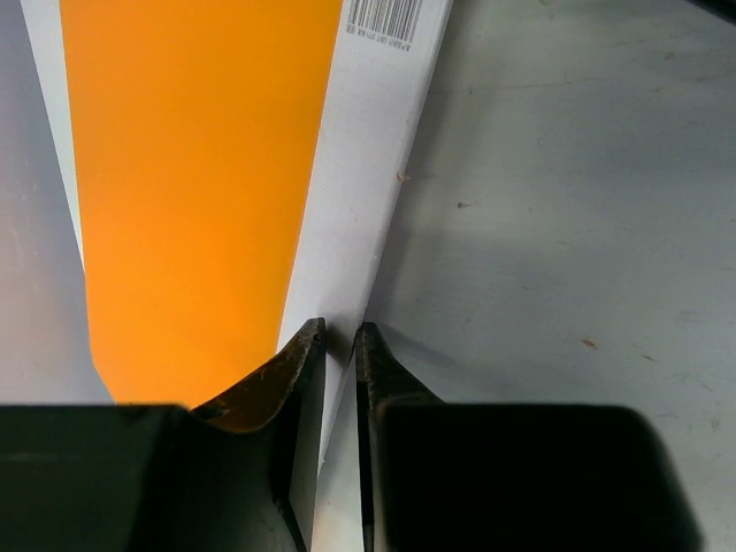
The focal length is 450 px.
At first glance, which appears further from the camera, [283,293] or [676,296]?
[283,293]

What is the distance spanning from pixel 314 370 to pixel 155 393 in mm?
227

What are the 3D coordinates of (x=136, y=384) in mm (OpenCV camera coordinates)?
(-157, 74, 317)

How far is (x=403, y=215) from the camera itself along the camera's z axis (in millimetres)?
135

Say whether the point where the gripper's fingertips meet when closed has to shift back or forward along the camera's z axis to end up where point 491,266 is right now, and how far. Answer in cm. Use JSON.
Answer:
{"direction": "back", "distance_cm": 2.8}

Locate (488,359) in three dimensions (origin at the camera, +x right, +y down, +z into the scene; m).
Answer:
(0.037, 0.023, 0.130)

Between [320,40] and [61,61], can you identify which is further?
[61,61]

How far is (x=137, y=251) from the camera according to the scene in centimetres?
25.8

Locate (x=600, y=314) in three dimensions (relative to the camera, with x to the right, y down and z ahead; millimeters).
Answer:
(57, 8, 106)

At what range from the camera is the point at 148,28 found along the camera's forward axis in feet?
0.630

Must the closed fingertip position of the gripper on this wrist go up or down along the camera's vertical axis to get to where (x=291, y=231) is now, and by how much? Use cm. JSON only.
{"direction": "up", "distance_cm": 3.5}

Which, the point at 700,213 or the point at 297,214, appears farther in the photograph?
the point at 297,214

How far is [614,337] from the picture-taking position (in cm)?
10.5

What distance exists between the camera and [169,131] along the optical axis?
203mm

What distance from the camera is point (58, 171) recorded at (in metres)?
0.337

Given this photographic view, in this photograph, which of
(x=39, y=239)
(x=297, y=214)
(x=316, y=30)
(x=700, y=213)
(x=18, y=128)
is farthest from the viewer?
(x=39, y=239)

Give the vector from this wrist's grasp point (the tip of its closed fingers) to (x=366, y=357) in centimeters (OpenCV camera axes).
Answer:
(0.7, 0.1, -4.2)

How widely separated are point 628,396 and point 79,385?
16.30 inches

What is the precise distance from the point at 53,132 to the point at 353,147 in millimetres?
266

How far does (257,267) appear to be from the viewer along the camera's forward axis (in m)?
0.187

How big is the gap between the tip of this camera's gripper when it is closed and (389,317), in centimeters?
1.6

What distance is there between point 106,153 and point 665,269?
0.880 feet

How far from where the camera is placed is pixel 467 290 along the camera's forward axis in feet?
0.419

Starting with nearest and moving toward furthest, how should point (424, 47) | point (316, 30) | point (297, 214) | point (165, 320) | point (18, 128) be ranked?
1. point (424, 47)
2. point (316, 30)
3. point (297, 214)
4. point (165, 320)
5. point (18, 128)

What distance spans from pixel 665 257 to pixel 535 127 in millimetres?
40

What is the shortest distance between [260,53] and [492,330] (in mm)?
119

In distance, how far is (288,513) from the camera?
77 millimetres
